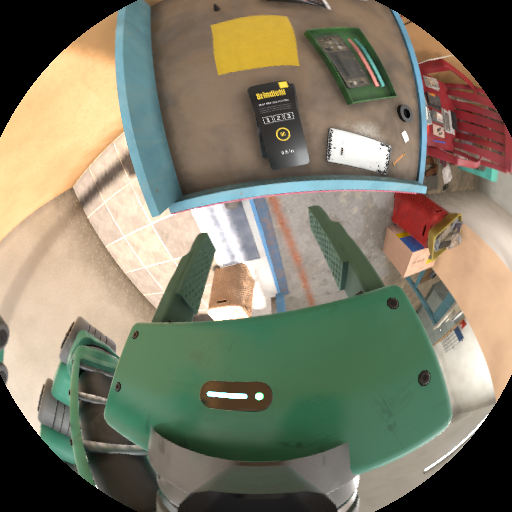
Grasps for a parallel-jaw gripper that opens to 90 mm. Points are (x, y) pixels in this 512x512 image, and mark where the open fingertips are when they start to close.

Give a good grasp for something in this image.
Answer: [[400, 100], [406, 127]]

